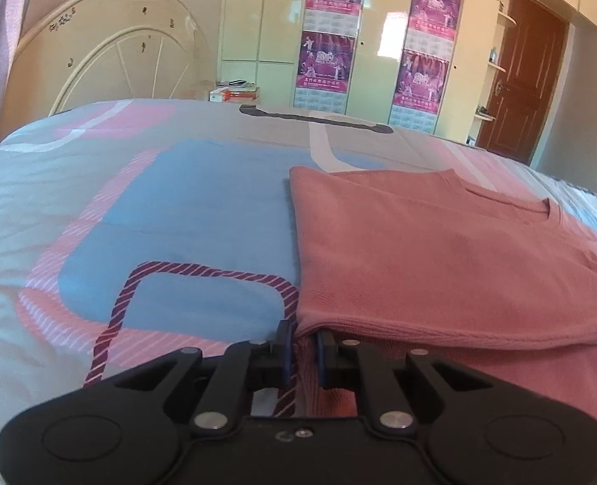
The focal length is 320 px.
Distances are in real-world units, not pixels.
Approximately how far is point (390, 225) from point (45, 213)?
0.295m

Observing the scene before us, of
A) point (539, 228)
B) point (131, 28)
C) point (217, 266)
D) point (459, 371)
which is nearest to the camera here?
point (459, 371)

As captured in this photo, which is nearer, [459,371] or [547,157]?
[459,371]

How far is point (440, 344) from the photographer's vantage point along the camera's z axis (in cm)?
14.6

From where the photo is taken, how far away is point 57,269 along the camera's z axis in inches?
6.70

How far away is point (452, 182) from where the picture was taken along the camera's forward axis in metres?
0.314

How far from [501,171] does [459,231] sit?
10.76 inches

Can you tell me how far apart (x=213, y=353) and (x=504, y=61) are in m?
3.324

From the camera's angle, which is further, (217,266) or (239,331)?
(217,266)

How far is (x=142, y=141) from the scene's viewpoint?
337 millimetres

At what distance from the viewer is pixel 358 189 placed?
26.0 cm

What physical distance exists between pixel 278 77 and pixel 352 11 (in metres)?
0.750

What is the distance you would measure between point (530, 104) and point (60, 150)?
11.804ft

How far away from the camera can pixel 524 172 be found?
427 mm

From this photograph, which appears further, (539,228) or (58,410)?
(539,228)

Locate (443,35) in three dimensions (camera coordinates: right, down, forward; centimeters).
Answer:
(105.7, -155.8, 177.8)

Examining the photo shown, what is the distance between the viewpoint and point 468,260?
0.202 metres

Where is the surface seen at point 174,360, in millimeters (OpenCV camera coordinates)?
(-38, 36, 87)

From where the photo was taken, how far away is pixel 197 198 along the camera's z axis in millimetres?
247

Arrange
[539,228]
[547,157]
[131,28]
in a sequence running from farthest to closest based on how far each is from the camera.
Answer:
[547,157] > [131,28] > [539,228]

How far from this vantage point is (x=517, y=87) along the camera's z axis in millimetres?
2255

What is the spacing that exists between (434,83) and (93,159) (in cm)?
242.3

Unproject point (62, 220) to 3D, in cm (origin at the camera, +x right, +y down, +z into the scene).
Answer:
(-19.8, -2.1, 20.9)
